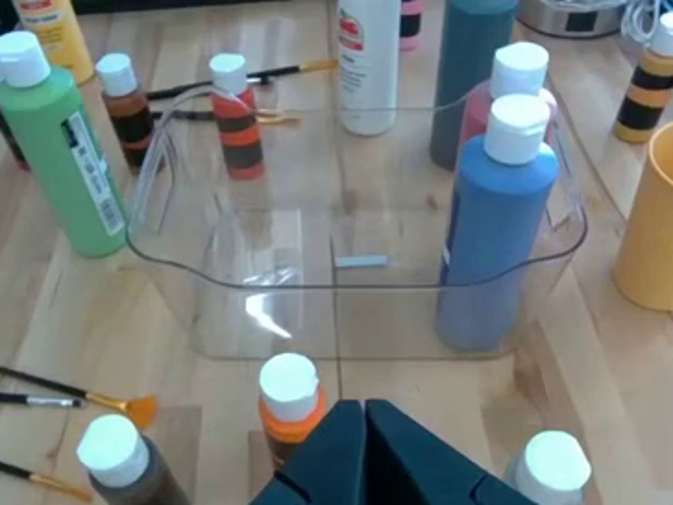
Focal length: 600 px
Does a push to the right in the image carry the white cap at [111, 450] away from or toward the pink bottle at [524, 58]?
Answer:
toward
Would someone who claims the white cap at [111, 450] lies right of the image centre be mistaken?
Answer:
yes
Hit the pink bottle at [524, 58] sideways toward the nearest side edge of the frame. Which way is that, right or left?
Answer:
right
